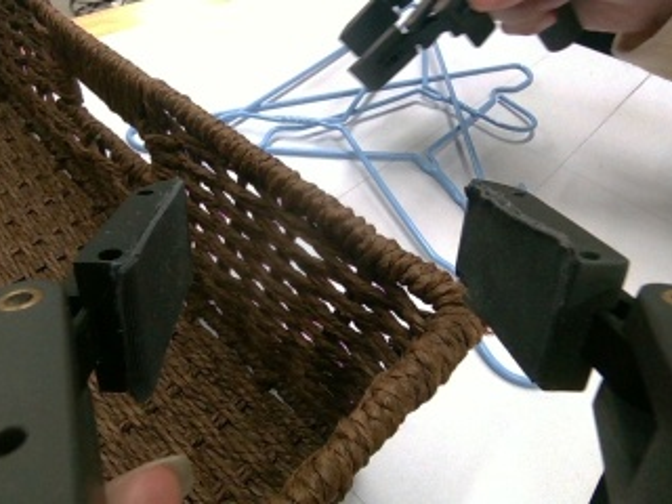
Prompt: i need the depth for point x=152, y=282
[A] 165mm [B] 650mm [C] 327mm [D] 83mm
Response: D

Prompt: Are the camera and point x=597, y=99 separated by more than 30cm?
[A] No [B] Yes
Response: B

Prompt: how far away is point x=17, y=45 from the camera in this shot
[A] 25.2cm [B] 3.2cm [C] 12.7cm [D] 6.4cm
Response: A

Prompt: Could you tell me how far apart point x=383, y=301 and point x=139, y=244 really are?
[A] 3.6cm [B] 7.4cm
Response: B

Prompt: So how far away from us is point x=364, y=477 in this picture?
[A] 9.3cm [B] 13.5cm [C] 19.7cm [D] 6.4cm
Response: C

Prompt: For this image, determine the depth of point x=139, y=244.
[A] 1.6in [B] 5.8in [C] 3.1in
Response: C

